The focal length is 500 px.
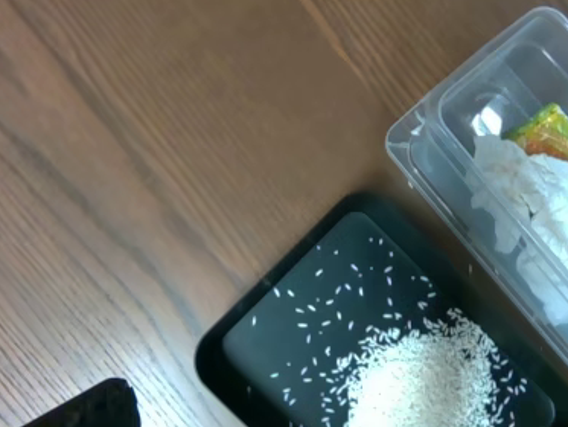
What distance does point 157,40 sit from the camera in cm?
43.5

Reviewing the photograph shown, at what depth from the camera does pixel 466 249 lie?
1.331 ft

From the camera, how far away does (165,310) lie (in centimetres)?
40.0

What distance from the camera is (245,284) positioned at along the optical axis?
1.322ft

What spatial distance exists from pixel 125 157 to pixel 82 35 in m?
0.109

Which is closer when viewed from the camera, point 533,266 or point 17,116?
point 533,266

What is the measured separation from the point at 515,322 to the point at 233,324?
0.772 ft

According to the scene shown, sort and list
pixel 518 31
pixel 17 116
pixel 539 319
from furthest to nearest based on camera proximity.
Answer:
pixel 17 116
pixel 539 319
pixel 518 31

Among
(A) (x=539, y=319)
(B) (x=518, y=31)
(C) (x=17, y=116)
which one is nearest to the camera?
(B) (x=518, y=31)

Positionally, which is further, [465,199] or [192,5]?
[192,5]

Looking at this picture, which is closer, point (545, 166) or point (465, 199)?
point (545, 166)

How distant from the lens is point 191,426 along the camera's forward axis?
1.267ft

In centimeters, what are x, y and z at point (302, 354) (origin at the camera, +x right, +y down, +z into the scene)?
(1.5, 11.3, 39.4)

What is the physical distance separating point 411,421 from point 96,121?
1.151ft

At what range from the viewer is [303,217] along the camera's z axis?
412 millimetres

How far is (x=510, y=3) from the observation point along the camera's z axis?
17.56 inches

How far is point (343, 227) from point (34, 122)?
26.0 centimetres

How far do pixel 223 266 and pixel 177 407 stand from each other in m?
0.113

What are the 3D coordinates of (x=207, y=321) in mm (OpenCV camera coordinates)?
(-59, 85, 398)

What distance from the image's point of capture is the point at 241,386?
0.391 m

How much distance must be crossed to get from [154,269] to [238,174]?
100 millimetres

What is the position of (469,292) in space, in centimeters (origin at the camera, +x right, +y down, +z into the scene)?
(15.7, 6.6, 40.0)

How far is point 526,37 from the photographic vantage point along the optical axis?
16.28 inches
